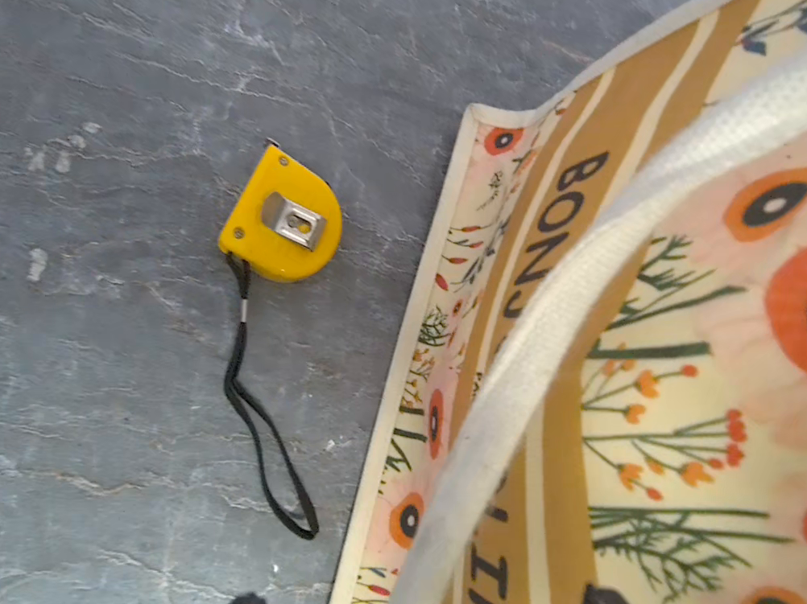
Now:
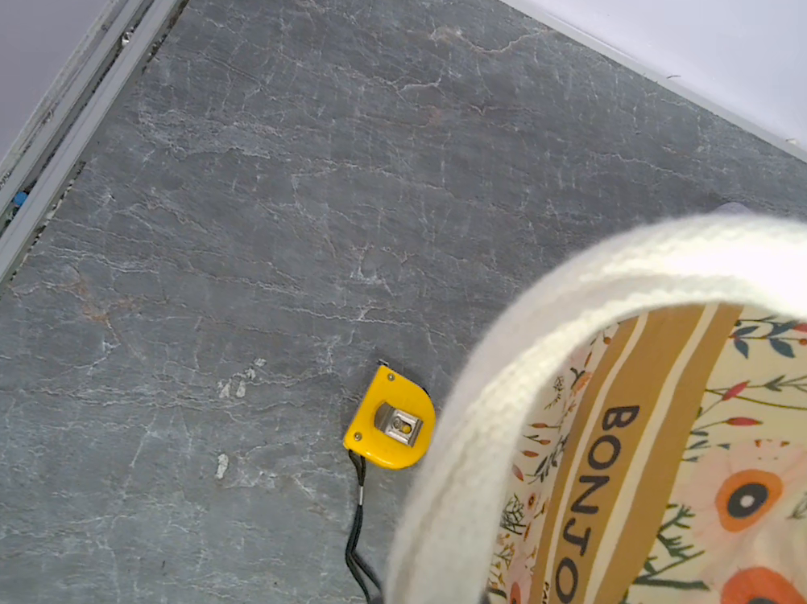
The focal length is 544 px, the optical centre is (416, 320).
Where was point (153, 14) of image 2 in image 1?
out of view
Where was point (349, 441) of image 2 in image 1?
[227, 240]
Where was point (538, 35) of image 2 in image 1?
out of view
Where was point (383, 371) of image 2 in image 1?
[273, 153]
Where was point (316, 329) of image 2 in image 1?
[176, 94]
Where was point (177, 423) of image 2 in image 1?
out of view
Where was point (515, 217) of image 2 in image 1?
out of view
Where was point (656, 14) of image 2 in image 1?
out of view
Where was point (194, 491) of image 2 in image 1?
out of view
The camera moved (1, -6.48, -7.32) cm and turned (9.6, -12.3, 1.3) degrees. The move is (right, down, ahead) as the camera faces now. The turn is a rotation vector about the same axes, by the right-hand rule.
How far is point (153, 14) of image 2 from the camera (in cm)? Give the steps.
Same point in image 1: out of view, so can't triangulate
Depth ≈ 44.9 cm
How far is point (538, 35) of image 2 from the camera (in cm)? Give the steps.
Same point in image 1: out of view, so can't triangulate
Depth ≈ 54.2 cm
